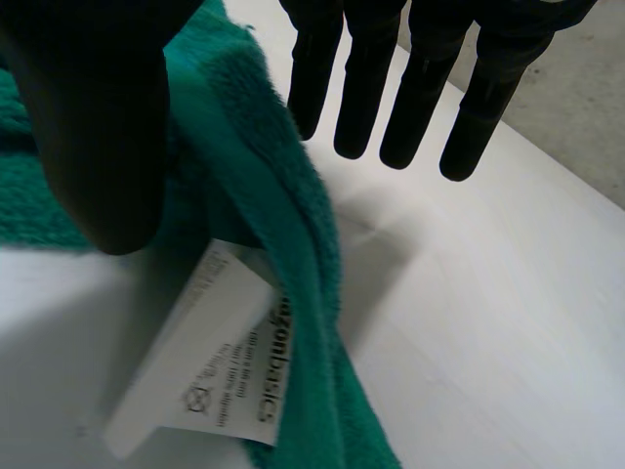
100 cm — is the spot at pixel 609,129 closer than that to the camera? yes
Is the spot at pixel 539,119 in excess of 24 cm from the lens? yes
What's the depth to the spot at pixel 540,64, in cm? 53.8 cm
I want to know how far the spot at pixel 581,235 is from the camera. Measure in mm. 345 mm
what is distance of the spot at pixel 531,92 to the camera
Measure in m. 0.555 m
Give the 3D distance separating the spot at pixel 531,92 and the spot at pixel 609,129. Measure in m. 0.113 m
